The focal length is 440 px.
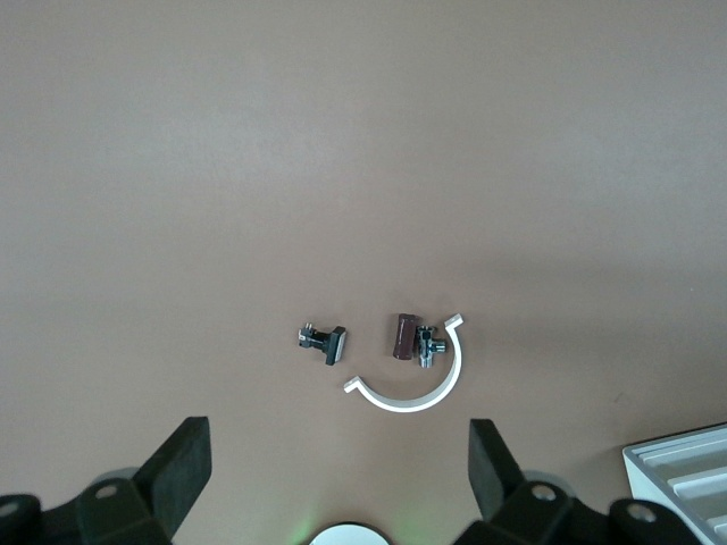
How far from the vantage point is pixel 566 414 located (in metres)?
0.655

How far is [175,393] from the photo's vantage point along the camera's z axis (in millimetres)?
677

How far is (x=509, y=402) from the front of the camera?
0.656 metres

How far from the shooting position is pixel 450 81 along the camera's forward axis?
0.577m

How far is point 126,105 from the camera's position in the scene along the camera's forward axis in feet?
1.972

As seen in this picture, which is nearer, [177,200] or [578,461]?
[177,200]

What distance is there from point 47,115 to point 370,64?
455 millimetres

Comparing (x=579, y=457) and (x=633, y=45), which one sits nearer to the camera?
(x=633, y=45)

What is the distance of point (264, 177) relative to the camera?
61.1 centimetres

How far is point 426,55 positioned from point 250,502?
0.719 m

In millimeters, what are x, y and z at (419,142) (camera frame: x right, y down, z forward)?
(71, -182, 594)

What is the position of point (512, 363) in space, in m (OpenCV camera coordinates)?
(0.214, 0.127, 0.644)

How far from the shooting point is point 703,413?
64.7 cm

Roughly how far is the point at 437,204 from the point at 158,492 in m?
0.539

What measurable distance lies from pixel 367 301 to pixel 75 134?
47.2 centimetres

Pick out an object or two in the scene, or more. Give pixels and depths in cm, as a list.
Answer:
- cabinet (683, 471): 62.0 cm

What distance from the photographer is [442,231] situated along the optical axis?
61.4 cm
